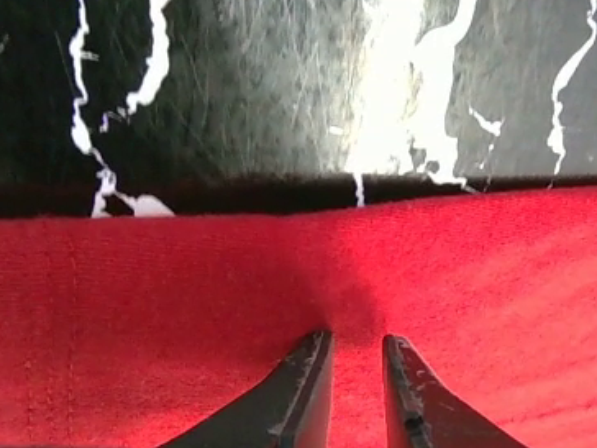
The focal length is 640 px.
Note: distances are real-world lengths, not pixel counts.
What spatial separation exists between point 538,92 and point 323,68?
52mm

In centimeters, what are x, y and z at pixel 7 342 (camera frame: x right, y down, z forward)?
(-5.1, 2.1, 11.6)

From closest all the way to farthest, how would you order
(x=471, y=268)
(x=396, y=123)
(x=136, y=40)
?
(x=136, y=40), (x=396, y=123), (x=471, y=268)

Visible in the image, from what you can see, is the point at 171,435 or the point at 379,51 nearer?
the point at 379,51

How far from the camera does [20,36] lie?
0.093 m

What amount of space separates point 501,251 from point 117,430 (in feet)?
0.322

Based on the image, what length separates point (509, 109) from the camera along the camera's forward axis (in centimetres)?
13.4

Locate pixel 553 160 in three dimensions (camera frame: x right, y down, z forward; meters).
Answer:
(0.061, -0.015, 0.148)

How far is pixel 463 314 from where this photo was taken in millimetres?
164

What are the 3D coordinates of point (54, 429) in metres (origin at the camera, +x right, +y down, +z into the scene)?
(-0.049, 0.041, 0.130)

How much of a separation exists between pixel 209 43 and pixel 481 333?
0.110 meters

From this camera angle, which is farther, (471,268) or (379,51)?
(471,268)

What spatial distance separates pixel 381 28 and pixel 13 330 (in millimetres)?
83

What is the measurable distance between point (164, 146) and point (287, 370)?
4.4 centimetres

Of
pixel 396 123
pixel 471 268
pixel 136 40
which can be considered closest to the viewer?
pixel 136 40

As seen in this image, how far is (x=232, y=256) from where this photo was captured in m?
0.125

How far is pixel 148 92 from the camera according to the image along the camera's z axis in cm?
10.4

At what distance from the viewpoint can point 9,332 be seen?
115 millimetres

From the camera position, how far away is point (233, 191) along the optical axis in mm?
119

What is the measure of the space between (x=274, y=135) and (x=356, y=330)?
56 mm

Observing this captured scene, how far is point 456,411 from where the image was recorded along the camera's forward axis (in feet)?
0.303

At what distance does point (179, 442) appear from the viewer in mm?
81

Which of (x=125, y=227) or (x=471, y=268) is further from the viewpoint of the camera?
(x=471, y=268)
